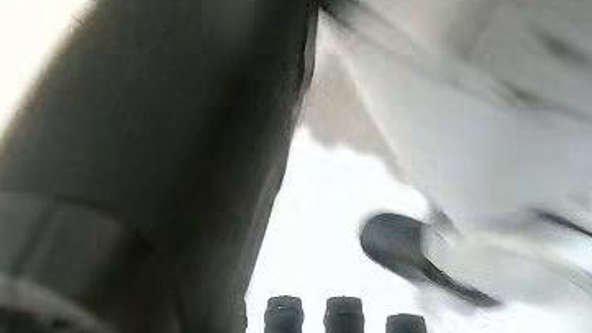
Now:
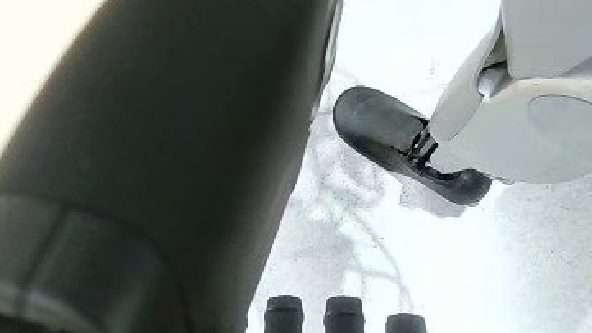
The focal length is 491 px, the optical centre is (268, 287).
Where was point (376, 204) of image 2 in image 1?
hidden
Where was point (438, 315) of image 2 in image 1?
out of view
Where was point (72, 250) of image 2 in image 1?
on the gripper
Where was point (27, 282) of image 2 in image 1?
on the gripper
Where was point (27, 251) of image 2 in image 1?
on the gripper
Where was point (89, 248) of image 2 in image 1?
on the gripper
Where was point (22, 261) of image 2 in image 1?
on the gripper
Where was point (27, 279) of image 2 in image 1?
on the gripper
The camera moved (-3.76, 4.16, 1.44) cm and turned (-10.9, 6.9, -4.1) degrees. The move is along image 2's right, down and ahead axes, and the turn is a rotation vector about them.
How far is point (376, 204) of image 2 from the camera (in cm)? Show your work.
Match in image 1: hidden, so can't triangulate
Depth by eye ≈ 73.1 cm
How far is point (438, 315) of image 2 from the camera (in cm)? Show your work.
Match in image 1: out of view, so can't triangulate
Depth by eye ≈ 71.9 cm
